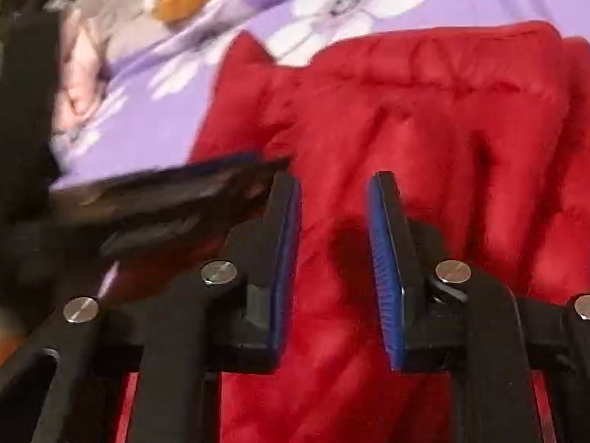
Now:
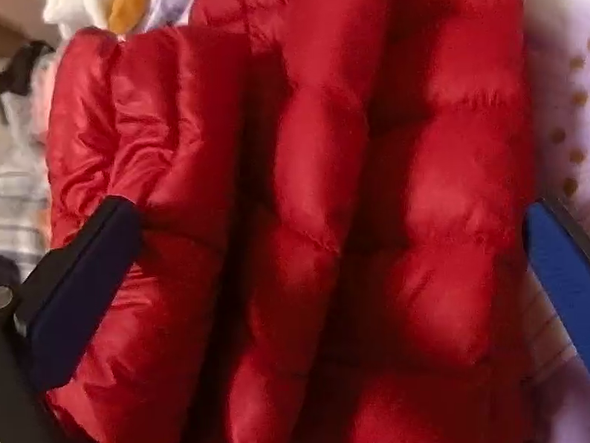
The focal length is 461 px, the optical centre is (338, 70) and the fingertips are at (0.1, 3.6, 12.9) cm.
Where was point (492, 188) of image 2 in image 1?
[579, 277]
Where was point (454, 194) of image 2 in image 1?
[559, 273]
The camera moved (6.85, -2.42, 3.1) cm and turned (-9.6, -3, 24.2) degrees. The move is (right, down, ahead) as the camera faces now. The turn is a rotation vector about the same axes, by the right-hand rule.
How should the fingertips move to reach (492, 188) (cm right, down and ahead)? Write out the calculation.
In image 1: (579, 277)
Lens distortion: too large to triangulate
Estimated depth ≈ 11.0 cm
Right of the camera ≈ 3.9 cm
Down from the camera ≈ 3.0 cm
From the fingertips = (right, down, depth) - fingertips = (3.9, 3.0, 11.0) - (0.1, 3.6, 12.9) = (3.8, -0.6, -1.9) cm
Between the fingers? maybe
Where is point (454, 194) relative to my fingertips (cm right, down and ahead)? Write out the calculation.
In image 1: (559, 273)
Lens distortion: too large to triangulate
Estimated depth ≈ 11.4 cm
Right of the camera ≈ 3.0 cm
Down from the camera ≈ 3.2 cm
From the fingertips = (right, down, depth) - fingertips = (3.0, 3.2, 11.4) - (0.1, 3.6, 12.9) = (2.9, -0.4, -1.5) cm
Between the fingers? maybe
